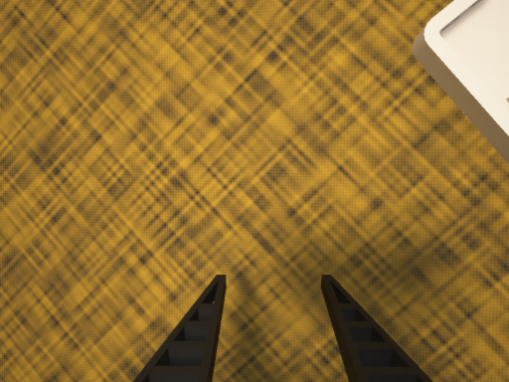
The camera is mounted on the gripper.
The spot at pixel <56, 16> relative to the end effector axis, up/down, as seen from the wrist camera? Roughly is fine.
On the wrist cam picture, the spot at pixel <56, 16> is away from where the fingers aim, vertically, by 13 cm up.
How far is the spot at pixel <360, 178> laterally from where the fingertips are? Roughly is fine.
The TCP must translate sideways to align with the spot at pixel <360, 178>, by 5 cm right.
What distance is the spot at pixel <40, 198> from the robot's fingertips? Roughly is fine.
The Euclidean distance from the gripper fingertips to the spot at pixel <40, 198> is 16 cm.
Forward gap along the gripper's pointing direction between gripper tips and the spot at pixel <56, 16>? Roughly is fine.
The forward distance from the fingertips along the tool axis to the spot at pixel <56, 16> is 10 cm.
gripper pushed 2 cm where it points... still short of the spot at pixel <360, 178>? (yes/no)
yes
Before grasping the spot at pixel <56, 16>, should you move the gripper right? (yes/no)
no
